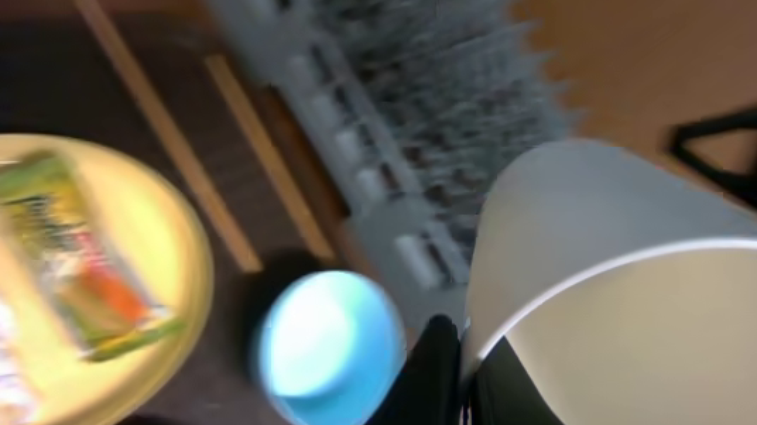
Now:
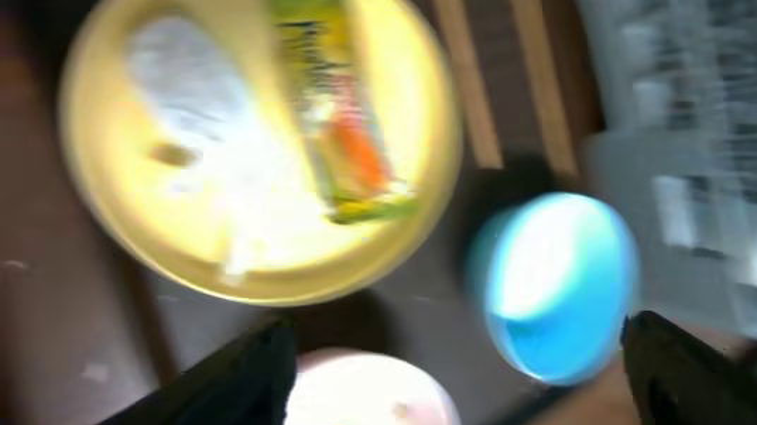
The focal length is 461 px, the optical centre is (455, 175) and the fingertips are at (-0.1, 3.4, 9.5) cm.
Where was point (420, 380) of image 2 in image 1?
out of view
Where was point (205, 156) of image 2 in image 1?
out of view
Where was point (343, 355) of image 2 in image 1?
out of view
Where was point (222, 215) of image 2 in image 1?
out of view
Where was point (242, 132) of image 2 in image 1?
out of view
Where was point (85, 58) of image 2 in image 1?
out of view
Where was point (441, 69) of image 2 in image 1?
[181, 205]
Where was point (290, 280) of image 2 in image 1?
out of view
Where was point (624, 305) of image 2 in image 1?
[397, 355]
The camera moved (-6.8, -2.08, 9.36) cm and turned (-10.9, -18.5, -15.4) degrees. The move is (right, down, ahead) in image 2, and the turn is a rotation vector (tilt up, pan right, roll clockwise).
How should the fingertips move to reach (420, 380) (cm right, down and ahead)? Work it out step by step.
In image 1: out of view, so can't triangulate
Depth by eye: about 25.2 cm
Right of the camera = (x - centre x) * depth / focal length = (420 - 455) * 25.2 / 461 = -1.9 cm
Down from the camera = (y - centre y) * depth / focal length = (380 - 175) * 25.2 / 461 = 11.2 cm
Offset = (right, down, depth) - fingertips = (-1.9, 11.2, 25.2) - (-0.1, 3.4, 9.5) = (-1.8, 7.8, 15.7) cm
Is that point where the fingertips would close? no
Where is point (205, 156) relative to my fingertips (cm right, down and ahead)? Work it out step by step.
In image 1: out of view, so can't triangulate
Depth by eye: about 22.7 cm
Right of the camera = (x - centre x) * depth / focal length = (205 - 455) * 22.7 / 461 = -12.3 cm
Down from the camera = (y - centre y) * depth / focal length = (156 - 175) * 22.7 / 461 = -0.9 cm
Offset = (right, down, depth) - fingertips = (-12.3, -0.9, 22.7) - (-0.1, 3.4, 9.5) = (-12.2, -4.3, 13.2) cm
Is that point where the fingertips would close? no
